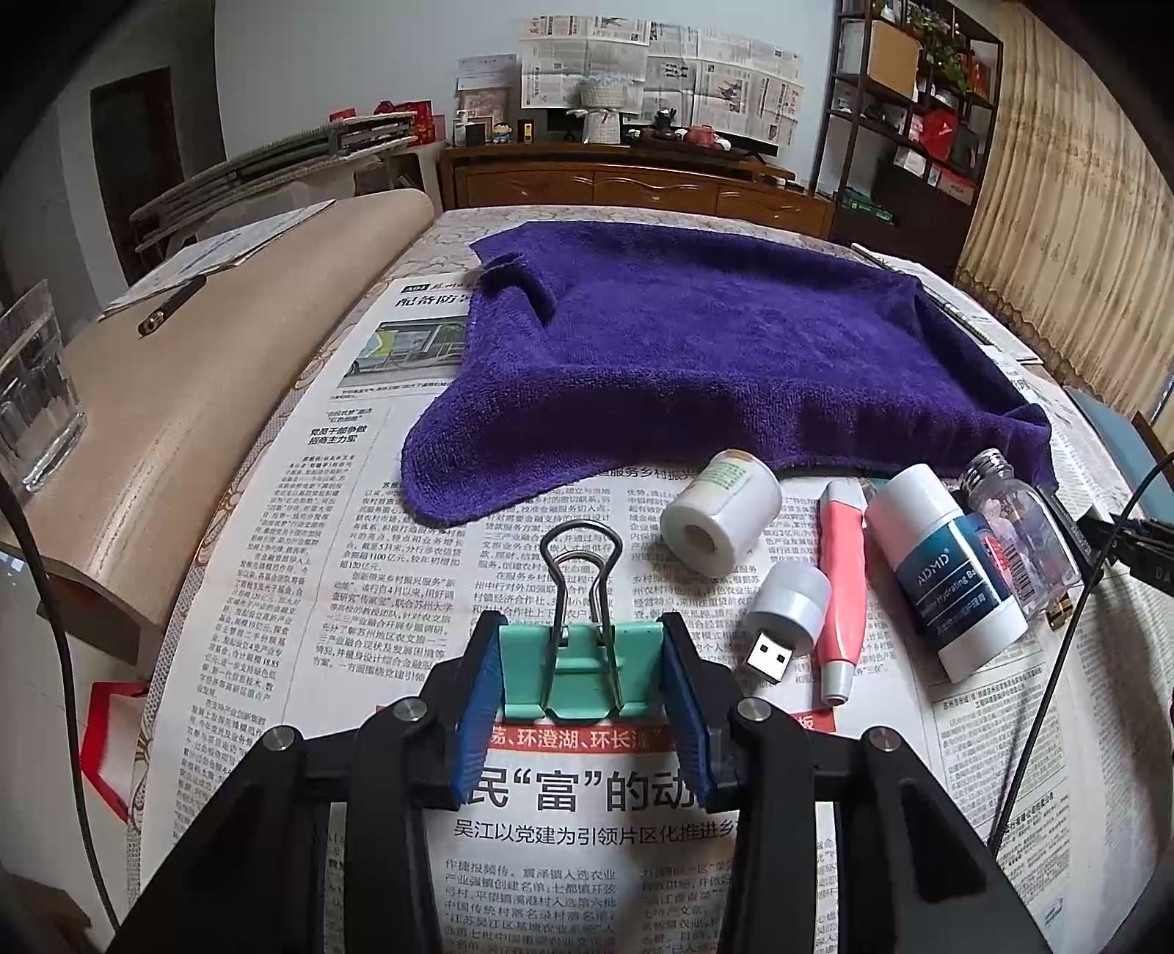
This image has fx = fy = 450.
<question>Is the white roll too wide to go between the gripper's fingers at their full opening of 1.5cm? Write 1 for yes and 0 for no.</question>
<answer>1</answer>
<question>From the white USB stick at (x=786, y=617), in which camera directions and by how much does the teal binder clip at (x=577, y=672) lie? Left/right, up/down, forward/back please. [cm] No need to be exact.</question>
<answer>left 6cm, down 1cm and back 0cm</answer>
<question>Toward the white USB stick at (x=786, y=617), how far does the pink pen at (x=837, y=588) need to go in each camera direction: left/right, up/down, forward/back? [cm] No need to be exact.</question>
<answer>left 3cm, down 0cm and back 2cm</answer>
